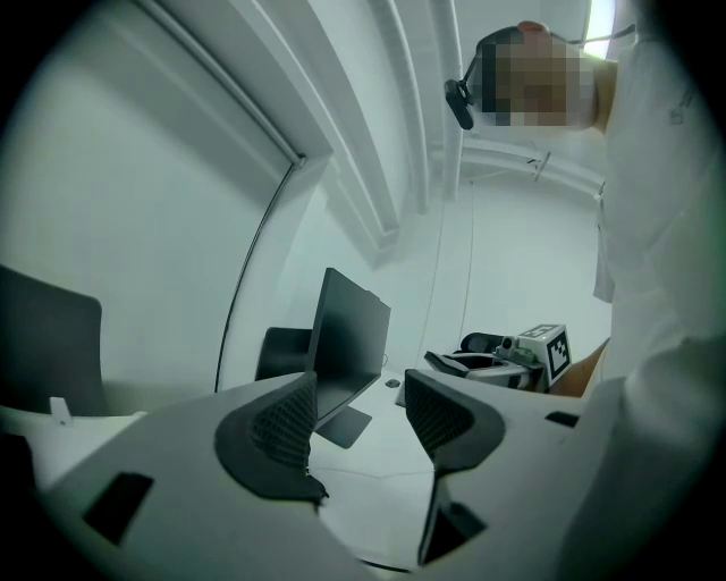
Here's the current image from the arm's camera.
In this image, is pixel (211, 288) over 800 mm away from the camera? No
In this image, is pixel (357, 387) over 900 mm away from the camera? No
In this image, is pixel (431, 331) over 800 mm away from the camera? Yes
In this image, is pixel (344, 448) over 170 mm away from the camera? Yes
